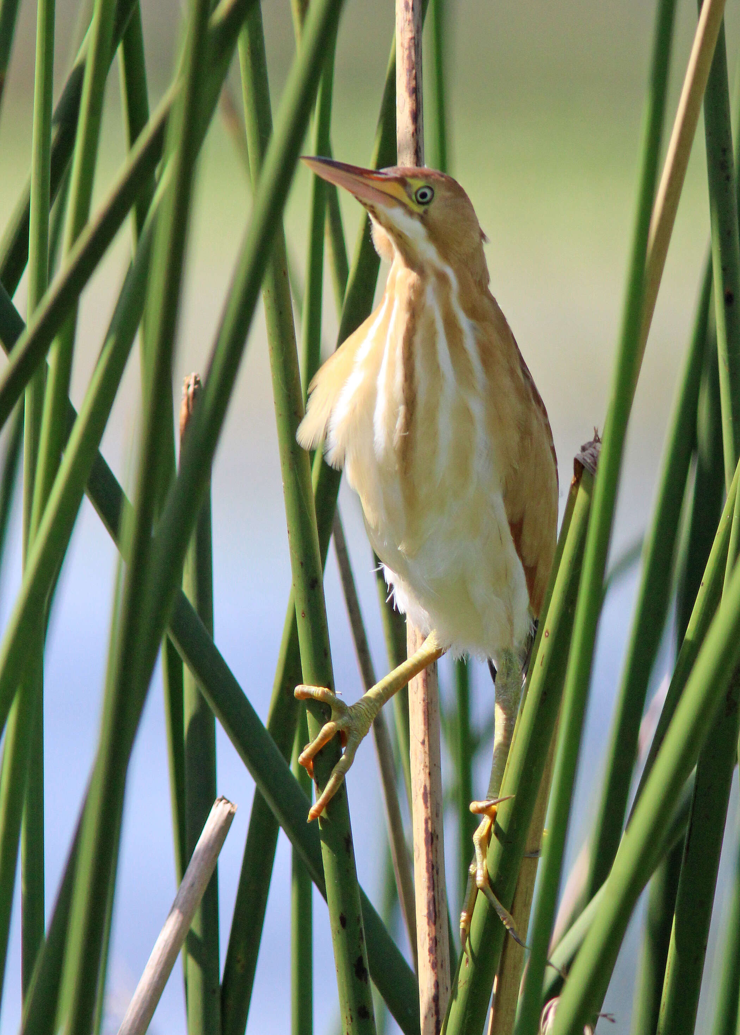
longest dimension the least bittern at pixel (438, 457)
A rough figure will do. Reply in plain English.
31 centimeters or so.
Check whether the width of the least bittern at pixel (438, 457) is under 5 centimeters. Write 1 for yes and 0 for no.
0
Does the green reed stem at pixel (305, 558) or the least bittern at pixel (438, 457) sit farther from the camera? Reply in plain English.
The least bittern.
